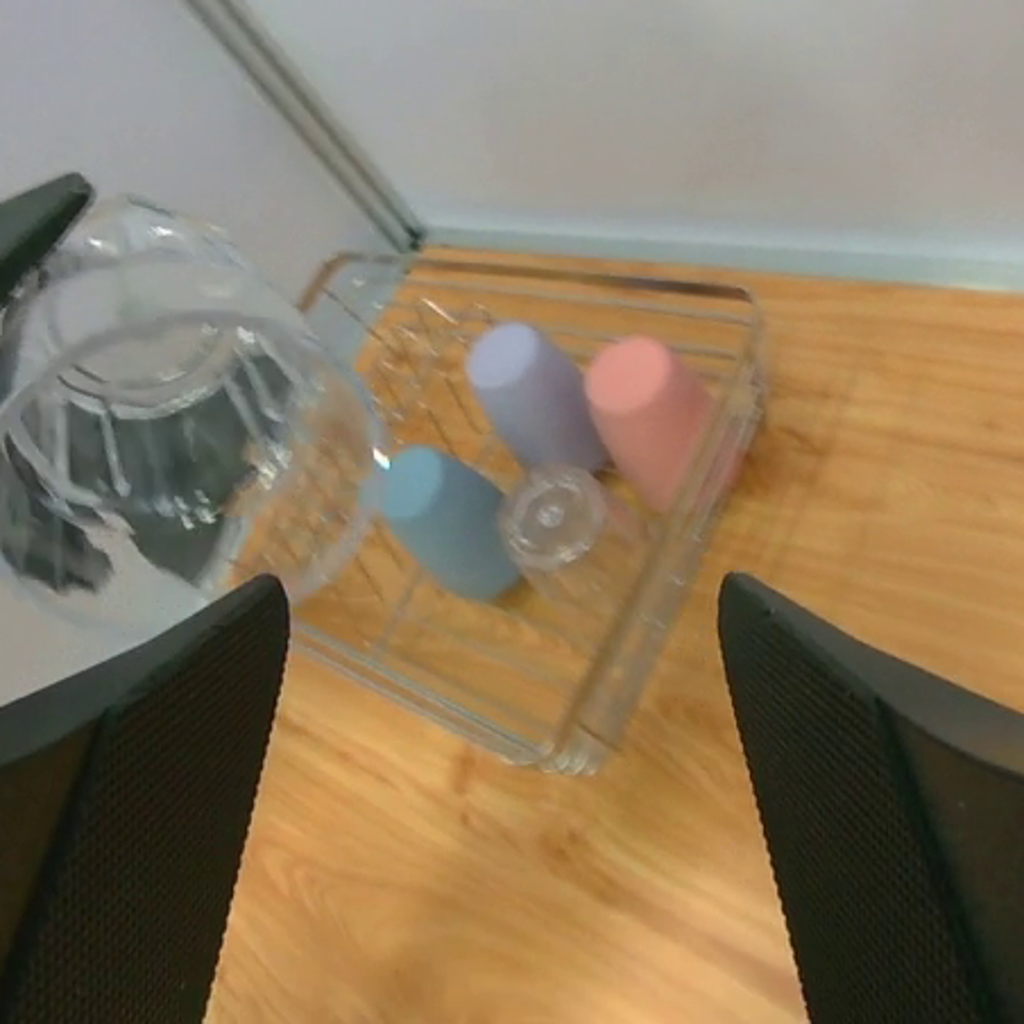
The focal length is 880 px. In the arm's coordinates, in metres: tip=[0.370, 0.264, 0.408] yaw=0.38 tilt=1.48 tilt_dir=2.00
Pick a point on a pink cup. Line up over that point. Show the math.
Pink cup: pixel (651, 406)
Going straight down, the gripper lands at: (875, 909)
Offset right in the picture ≈ -0.045 m
Offset up in the picture ≈ 0.242 m
Picture right, in the arm's axes = (cos(yaw), sin(yaw)) = (cos(0.38), sin(0.38)) = (0.929, 0.371)
Picture up, in the arm's axes = (-sin(yaw), cos(yaw)) = (-0.371, 0.929)
Move = offset right · picture right + offset up · picture up = -0.045 · (0.929, 0.371) + 0.242 · (-0.371, 0.929) = (-0.132, 0.208) m
Target = tip + move = (0.370, 0.264) + (-0.132, 0.208) = (0.238, 0.472) m
Distance to move = √((-0.132)² + 0.208²) = 0.246 m
Lined up already (within 0.02 m)? 0.246 ≥ 0.02, so no
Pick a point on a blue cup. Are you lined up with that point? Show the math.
Blue cup: pixel (440, 504)
Going straight down, the gripper lands at: (875, 909)
Offset right in the picture ≈ -0.182 m
Offset up in the picture ≈ 0.218 m
Picture right, in the arm's axes = (cos(yaw), sin(yaw)) = (cos(0.38), sin(0.38)) = (0.929, 0.371)
Picture up, in the arm's axes = (-sin(yaw), cos(yaw)) = (-0.371, 0.929)
Move = offset right · picture right + offset up · picture up = -0.182 · (0.929, 0.371) + 0.218 · (-0.371, 0.929) = (-0.250, 0.135) m
Target = tip + move = (0.370, 0.264) + (-0.250, 0.135) = (0.120, 0.399) m
Distance to move = √((-0.250)² + 0.135²) = 0.284 m
Lined up (within 0.02 m)? 0.284 ≥ 0.02, so no
